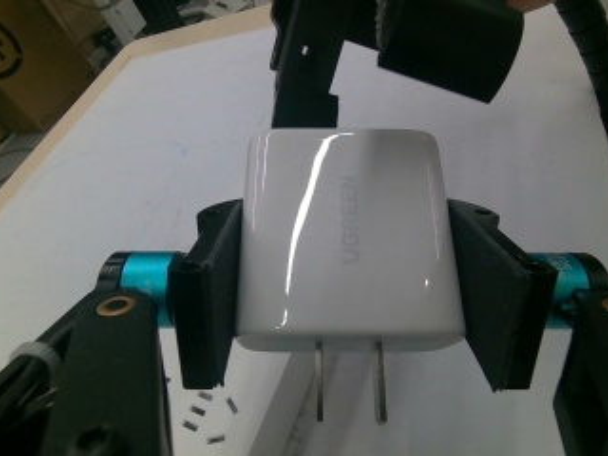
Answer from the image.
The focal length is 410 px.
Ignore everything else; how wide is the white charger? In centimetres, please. 4.0
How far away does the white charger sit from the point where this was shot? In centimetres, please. 7.4
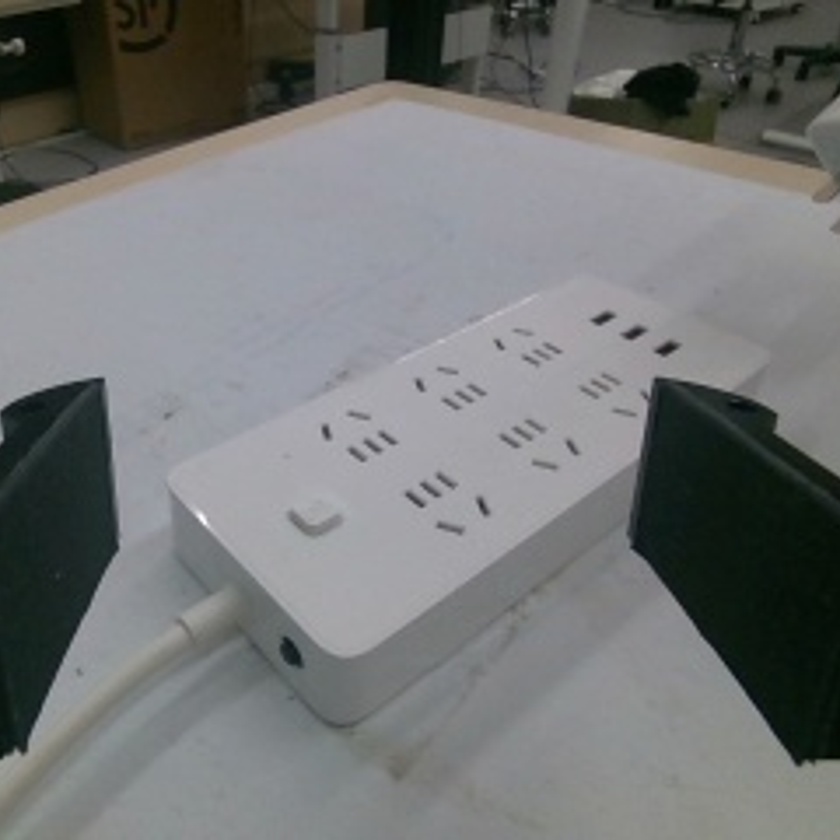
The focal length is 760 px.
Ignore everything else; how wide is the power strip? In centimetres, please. 8.9
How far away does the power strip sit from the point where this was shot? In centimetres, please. 21.7
